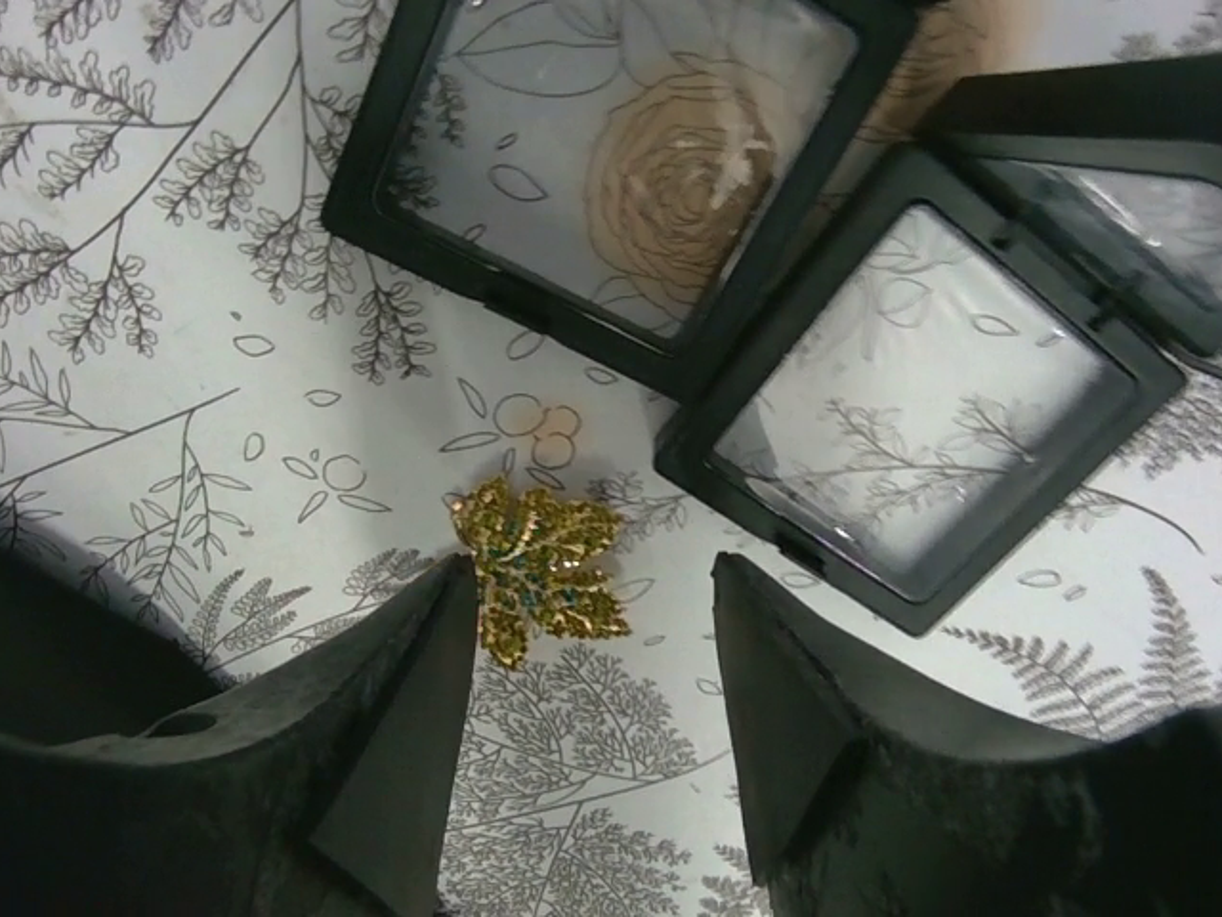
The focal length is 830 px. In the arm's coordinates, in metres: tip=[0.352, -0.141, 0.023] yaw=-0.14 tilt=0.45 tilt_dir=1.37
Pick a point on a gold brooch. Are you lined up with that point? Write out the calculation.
Gold brooch: at (531, 533)
Where the gripper would land: (592, 528)
Offset right in the image ~ -0.012 m
Offset up in the image ~ -0.001 m
Image right, in the arm's axes = (cos(yaw), sin(yaw)) = (cos(-0.14), sin(-0.14)) = (0.990, -0.140)
Image up, in the arm's axes = (-sin(yaw), cos(yaw)) = (0.140, 0.990)
Move = offset right * image right + offset up * image up = -0.012 * (0.990, -0.140) + (-0.001) * (0.140, 0.990) = (-0.012, 0.001) m
Target = tip + move = (0.352, -0.141) + (-0.012, 0.001) = (0.340, -0.140) m
Length of the move = sqrt((-0.012)**2 + 0.001**2) = 0.012 m
Lined up (within 0.02 m)? 0.012 < 0.02, so yes
